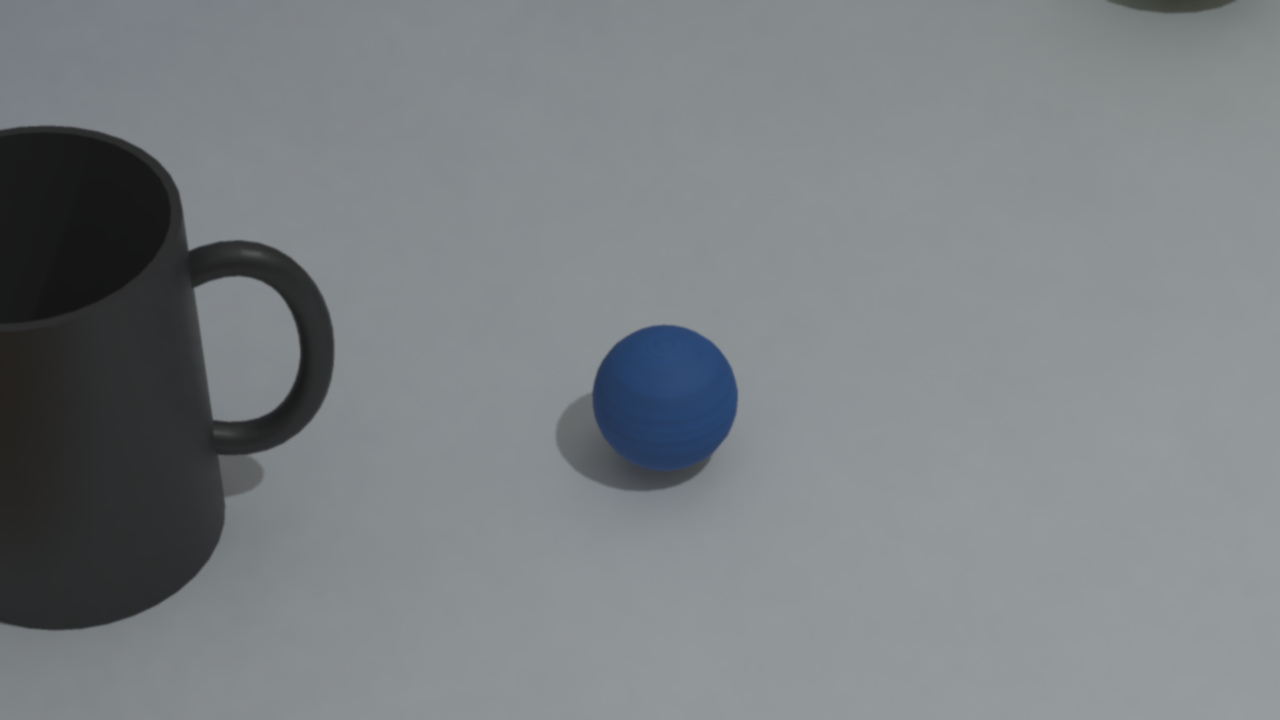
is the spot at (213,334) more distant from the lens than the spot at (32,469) Yes
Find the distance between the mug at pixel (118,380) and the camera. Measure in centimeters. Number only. 80.2
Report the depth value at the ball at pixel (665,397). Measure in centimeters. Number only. 87.0
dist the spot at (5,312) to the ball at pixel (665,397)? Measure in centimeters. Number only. 19.2
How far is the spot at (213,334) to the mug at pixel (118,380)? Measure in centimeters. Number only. 14.4
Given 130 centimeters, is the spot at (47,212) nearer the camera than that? Yes
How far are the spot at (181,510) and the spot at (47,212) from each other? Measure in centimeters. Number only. 9.3
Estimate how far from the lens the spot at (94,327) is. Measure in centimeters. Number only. 78.6
